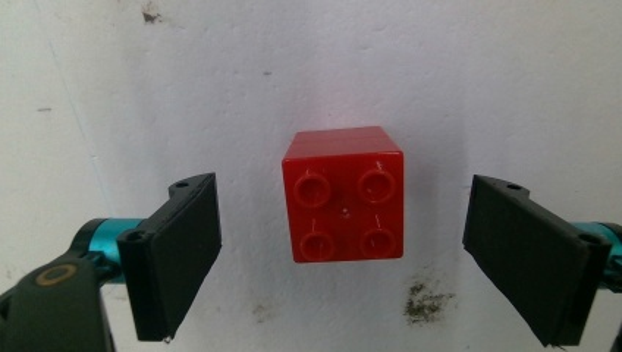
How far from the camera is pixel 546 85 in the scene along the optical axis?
0.359 ft

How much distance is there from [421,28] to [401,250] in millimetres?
74

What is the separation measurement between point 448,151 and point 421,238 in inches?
1.43

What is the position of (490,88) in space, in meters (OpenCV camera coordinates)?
(0.063, -0.030, 0.111)

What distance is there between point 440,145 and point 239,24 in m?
0.084

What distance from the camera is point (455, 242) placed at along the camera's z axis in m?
0.128

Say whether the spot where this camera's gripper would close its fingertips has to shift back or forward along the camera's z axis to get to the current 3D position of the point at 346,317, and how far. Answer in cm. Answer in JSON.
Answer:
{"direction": "forward", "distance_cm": 2.9}

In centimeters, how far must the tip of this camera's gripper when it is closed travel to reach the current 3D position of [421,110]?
4.2

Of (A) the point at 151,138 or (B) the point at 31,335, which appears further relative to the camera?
(A) the point at 151,138

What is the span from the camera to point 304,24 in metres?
0.107

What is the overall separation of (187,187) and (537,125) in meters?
0.121

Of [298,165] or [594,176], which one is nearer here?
[298,165]

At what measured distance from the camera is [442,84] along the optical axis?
111mm

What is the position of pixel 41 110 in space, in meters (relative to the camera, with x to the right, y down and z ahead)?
(-0.102, -0.025, 0.120)

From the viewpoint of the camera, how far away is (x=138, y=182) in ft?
0.416

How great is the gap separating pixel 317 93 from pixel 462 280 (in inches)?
3.88

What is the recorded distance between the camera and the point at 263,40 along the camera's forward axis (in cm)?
10.9

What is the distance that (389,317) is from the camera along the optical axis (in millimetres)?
140

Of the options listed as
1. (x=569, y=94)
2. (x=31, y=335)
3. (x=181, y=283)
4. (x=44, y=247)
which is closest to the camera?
(x=31, y=335)

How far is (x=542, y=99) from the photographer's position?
111 mm

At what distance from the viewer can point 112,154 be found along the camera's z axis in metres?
0.124

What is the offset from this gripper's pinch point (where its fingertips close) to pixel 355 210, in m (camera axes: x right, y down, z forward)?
(0.001, 0.002, -0.030)

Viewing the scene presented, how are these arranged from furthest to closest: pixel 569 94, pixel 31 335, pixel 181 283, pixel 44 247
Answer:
1. pixel 44 247
2. pixel 569 94
3. pixel 181 283
4. pixel 31 335

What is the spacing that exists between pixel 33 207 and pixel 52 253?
0.022 metres

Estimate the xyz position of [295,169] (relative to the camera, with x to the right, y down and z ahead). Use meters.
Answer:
(-0.003, -0.002, 0.080)

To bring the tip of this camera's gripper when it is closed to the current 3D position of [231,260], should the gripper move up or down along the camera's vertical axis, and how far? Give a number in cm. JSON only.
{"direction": "down", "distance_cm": 2.9}

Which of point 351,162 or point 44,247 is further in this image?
point 44,247
